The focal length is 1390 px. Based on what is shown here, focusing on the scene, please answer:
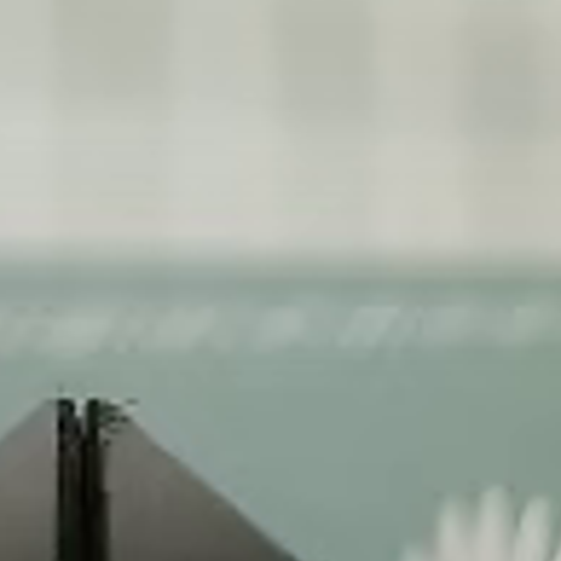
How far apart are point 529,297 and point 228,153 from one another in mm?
130

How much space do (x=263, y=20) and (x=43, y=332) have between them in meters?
0.122

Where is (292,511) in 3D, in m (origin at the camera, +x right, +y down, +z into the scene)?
(0.003, 0.068, 0.417)

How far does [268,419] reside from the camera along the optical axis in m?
0.415

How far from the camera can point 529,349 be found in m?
0.483

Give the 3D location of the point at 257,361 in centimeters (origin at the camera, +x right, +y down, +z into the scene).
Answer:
(-0.7, 2.4, 41.4)

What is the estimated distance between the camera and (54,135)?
0.378 m

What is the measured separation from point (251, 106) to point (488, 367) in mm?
122

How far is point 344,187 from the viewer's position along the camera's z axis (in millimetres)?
439

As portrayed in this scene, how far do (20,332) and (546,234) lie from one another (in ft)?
0.673

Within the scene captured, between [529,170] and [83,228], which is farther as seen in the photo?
[529,170]

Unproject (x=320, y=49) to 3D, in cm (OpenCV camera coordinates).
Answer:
(1.3, -7.2, 43.7)

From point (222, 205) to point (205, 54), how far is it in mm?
45

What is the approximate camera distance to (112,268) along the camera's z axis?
386mm

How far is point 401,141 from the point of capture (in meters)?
0.455

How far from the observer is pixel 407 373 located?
1.473 feet

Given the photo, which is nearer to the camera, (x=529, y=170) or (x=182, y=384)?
(x=182, y=384)

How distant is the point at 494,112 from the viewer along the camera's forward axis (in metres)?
0.481

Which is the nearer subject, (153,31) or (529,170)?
(153,31)

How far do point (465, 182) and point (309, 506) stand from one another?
0.406ft

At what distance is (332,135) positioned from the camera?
438 millimetres
